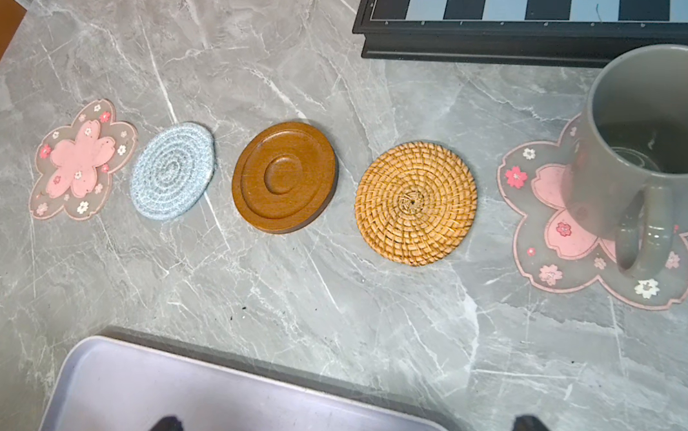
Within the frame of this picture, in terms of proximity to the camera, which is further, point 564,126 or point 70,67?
point 70,67

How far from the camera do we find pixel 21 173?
557mm

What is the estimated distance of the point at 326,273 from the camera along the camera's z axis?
0.391 metres

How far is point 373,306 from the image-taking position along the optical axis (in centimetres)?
37.0

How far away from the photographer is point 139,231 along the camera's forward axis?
1.540ft

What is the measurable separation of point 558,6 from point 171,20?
0.468 meters

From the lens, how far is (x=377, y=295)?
37.2 centimetres

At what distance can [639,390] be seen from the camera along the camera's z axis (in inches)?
11.75

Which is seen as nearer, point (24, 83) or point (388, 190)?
point (388, 190)

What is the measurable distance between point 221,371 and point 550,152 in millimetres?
332

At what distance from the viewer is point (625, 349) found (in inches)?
12.11

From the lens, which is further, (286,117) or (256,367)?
(286,117)

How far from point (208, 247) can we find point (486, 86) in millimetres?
306

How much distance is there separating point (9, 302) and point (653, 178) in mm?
608

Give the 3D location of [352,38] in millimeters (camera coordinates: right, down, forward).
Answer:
(9, -182, 468)

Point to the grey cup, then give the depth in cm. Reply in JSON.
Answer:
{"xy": [666, 129], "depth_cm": 29.3}

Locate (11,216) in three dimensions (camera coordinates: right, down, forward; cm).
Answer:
(-40.7, 0.0, 53.7)

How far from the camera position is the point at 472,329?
341mm
